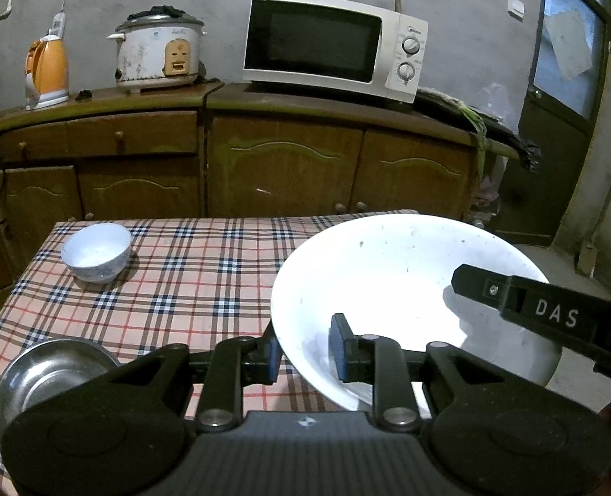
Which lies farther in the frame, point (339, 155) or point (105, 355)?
point (339, 155)

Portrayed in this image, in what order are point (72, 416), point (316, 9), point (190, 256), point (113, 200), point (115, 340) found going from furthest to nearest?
point (113, 200) → point (316, 9) → point (190, 256) → point (115, 340) → point (72, 416)

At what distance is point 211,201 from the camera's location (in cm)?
79.1

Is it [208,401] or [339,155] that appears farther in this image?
[339,155]

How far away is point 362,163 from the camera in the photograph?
77.7 centimetres

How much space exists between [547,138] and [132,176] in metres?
2.025

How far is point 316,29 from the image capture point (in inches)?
25.22

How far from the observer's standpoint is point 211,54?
3.223 feet

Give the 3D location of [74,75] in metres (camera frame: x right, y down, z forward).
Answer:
(-0.976, -0.732, 0.898)

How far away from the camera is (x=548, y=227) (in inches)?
68.84

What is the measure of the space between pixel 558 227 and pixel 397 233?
7.908ft

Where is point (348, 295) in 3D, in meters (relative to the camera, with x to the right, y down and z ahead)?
(0.027, 0.030, 0.194)

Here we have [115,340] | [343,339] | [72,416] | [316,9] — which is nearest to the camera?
[72,416]

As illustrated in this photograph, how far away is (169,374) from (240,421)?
0.087ft

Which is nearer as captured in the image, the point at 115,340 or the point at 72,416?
the point at 72,416

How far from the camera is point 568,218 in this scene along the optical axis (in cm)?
170.5

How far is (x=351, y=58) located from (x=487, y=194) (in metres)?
0.721

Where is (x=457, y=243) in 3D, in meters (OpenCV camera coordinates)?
(0.102, -0.003, 0.192)

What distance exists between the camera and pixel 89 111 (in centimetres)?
59.8

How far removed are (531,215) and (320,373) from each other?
215.1cm

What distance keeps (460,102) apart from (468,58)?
20.57 inches

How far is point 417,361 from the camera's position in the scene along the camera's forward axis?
94 mm

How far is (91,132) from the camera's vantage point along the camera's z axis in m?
0.616
